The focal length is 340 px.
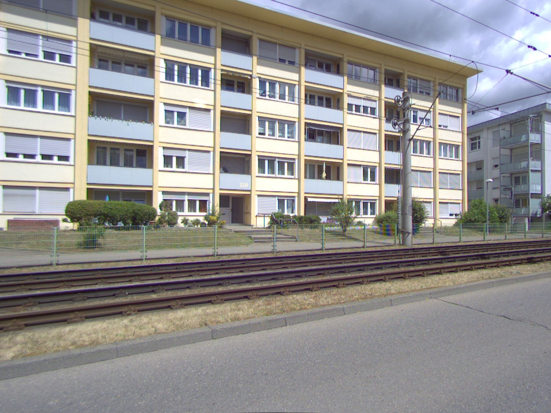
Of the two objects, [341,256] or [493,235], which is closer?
[341,256]

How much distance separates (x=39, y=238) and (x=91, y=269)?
692 cm

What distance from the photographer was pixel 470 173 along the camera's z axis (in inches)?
1919

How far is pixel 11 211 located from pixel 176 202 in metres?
8.32

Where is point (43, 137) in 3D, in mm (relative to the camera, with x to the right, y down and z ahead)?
(-12493, -3554, 18432)

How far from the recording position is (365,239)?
61.1 ft

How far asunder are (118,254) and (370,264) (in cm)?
850

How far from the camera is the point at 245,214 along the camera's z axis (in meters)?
23.7

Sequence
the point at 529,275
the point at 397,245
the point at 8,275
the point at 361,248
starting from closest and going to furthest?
1. the point at 529,275
2. the point at 8,275
3. the point at 361,248
4. the point at 397,245

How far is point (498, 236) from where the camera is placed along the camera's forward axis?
22.6m

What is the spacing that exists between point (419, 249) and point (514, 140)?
34207 millimetres

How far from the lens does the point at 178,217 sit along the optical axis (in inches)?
833

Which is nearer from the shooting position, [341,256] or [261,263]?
[261,263]

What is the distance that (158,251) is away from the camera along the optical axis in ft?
40.5

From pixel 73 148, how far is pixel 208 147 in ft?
24.8

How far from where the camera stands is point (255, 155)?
2339cm

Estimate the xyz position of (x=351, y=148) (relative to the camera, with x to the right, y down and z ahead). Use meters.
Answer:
(6.01, -4.43, 26.76)

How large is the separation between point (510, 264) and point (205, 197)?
1677 centimetres

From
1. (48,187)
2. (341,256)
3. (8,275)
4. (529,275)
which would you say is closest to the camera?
(529,275)

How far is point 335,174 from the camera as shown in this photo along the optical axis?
1069 inches

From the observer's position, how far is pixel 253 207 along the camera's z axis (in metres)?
23.2

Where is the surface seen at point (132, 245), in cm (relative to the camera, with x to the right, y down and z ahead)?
(-578, 154, 1380)

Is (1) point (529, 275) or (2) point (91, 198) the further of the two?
(2) point (91, 198)
